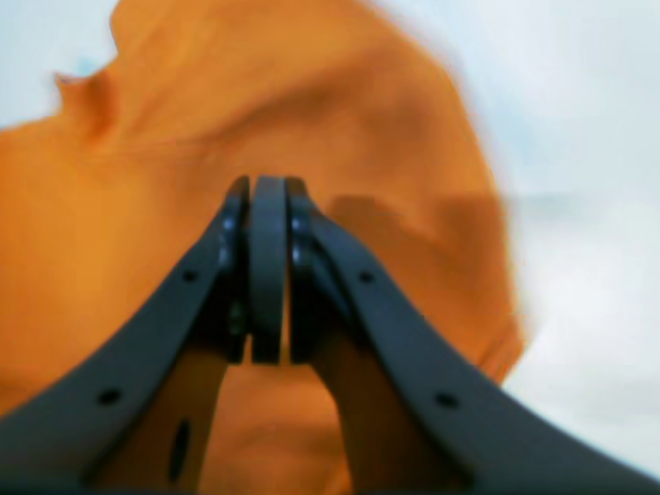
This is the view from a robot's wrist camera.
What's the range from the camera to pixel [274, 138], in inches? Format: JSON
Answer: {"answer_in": 7.3}
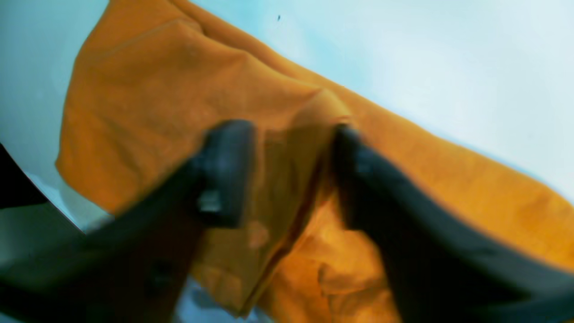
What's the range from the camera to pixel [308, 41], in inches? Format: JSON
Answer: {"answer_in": 5.3}
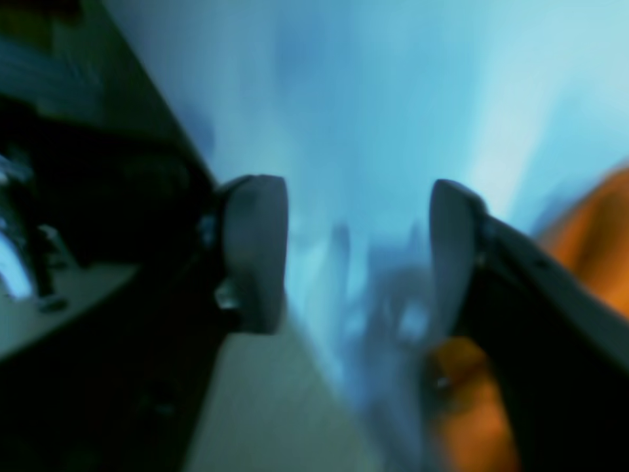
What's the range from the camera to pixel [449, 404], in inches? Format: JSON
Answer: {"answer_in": 8.4}
